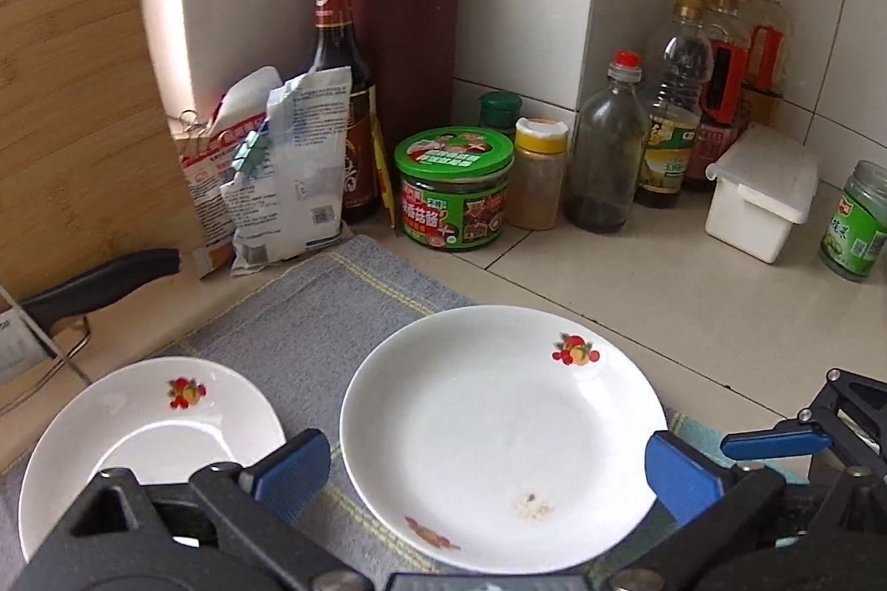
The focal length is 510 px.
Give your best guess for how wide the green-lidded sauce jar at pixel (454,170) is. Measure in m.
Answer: 0.086
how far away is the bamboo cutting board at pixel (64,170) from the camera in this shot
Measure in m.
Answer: 0.242
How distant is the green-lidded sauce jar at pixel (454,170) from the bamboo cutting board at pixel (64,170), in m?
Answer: 0.296
